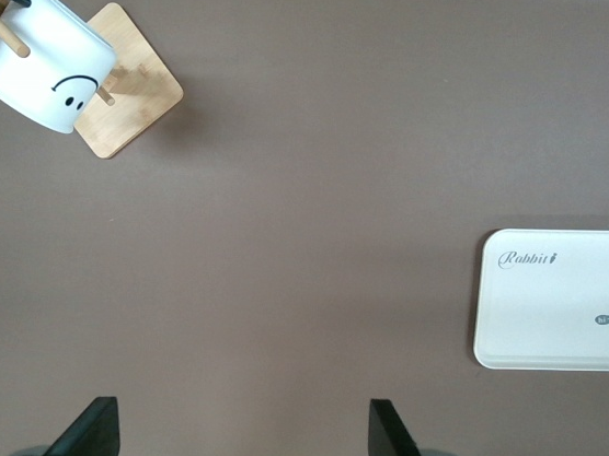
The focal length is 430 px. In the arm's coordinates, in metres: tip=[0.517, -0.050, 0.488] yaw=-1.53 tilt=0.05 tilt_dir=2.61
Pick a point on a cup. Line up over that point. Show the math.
Cup: at (49, 86)
Spot straight below the gripper: (272, 261)
Offset right in the picture ≈ -0.179 m
Offset up in the picture ≈ 0.186 m
Picture right, in the arm's axes = (cos(yaw), sin(yaw)) = (cos(-1.53), sin(-1.53)) = (0.041, -0.999)
Picture up, in the arm's axes = (-sin(yaw), cos(yaw)) = (0.999, 0.041)
Move = offset right × picture right + offset up × picture up = -0.179 × (0.041, -0.999) + 0.186 × (0.999, 0.041) = (0.178, 0.186) m
Target = tip + move = (0.517, -0.050) + (0.178, 0.186) = (0.695, 0.136) m
Distance to move = √(0.178² + 0.186²) = 0.257 m
Lined up to begin with (within 0.02 m)? 0.257 ≥ 0.02, so no
